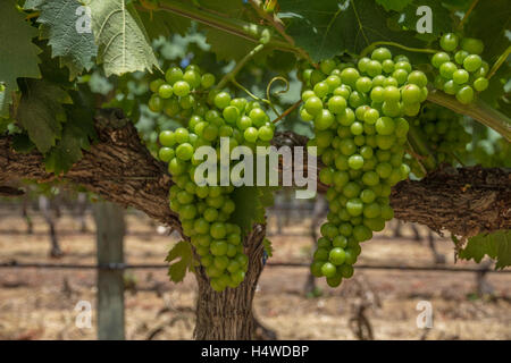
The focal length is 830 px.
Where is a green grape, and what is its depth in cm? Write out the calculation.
Location: (359, 148)
Edges: (334, 284), (377, 50)
Size in pixels = √((377 - 334)² + (284 - 50)²) = 238 px
Physical size ≈ 26.0 cm
Distance from the camera = focal length · physical size / size in pixels = 830 · 26.0 / 238 = 90.7 cm
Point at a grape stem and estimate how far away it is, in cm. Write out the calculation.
Location: (398, 45)
Edges: (362, 50), (436, 50)
Size in pixels = 436 - 362 = 74 px
Physical size ≈ 8.4 cm
Distance from the camera = focal length · physical size / size in pixels = 830 · 8.4 / 74 = 94.2 cm
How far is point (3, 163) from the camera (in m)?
1.178
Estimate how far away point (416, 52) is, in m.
0.965
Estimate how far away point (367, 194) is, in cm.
90.5
